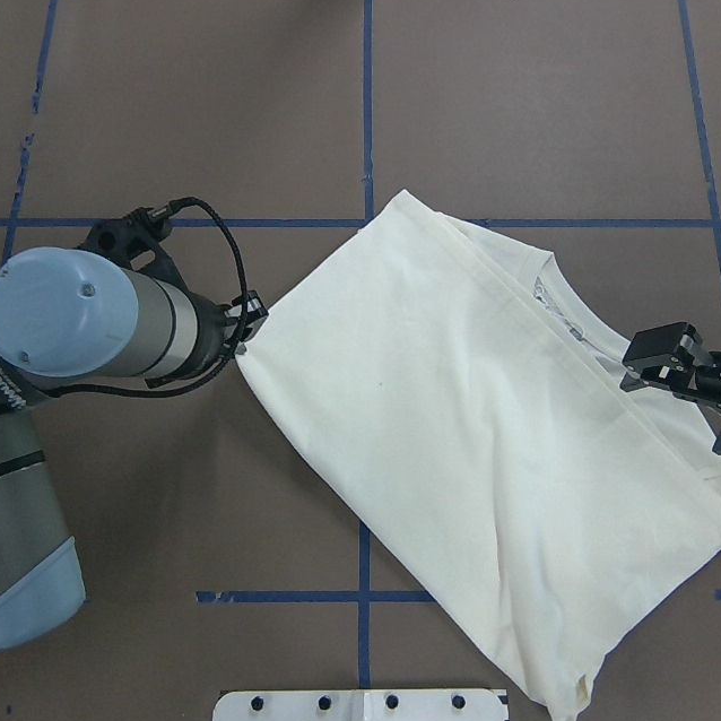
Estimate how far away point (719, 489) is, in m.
0.788
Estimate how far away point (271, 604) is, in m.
0.754
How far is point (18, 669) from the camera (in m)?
0.731
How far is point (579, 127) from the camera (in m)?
0.946
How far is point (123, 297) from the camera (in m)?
0.483
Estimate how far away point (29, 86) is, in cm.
95.7
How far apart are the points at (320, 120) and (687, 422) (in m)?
0.535
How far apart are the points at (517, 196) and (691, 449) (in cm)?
33.6
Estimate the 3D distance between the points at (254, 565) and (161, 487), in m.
0.124
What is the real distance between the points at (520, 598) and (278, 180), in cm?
52.4
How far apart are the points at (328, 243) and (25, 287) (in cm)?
46.1
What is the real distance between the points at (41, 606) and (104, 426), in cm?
34.4
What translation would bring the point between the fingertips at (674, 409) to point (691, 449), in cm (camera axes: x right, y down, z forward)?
7.6, 5.9, 16.2
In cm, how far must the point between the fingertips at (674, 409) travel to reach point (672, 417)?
19.2
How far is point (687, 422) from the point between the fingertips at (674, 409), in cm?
19.7
